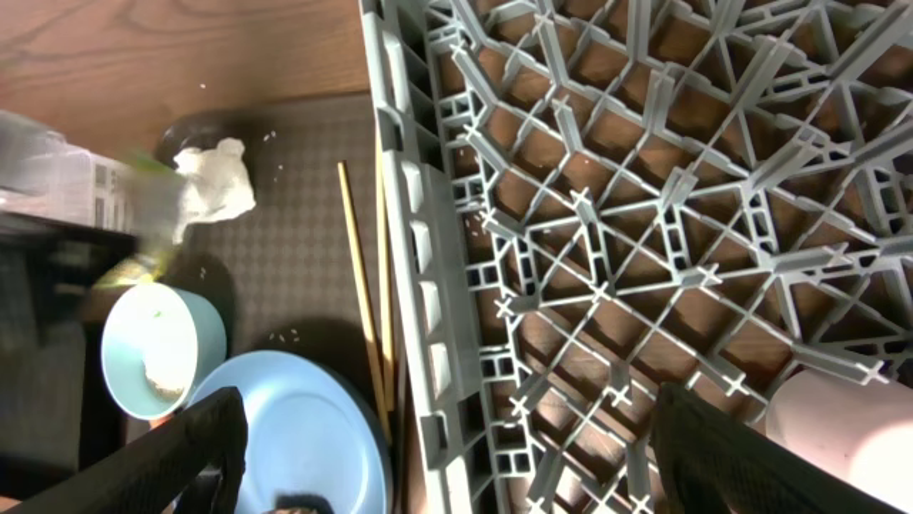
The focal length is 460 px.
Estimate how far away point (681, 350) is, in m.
0.299
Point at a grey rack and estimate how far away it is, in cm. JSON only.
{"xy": [801, 77], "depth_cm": 28.2}
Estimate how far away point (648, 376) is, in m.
0.306
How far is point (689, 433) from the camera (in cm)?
8.6
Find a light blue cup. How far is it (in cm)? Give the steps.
Position in the image: (160, 313)
Edge pixels: (112, 395), (200, 297)
Size in the image = √((200 - 112)² + (395 - 297)²) = 132 px
Physical size ≈ 12.4 cm
Depth = focal length · physical size / size in the image = 460 · 12.4 / 132 = 43.2 cm
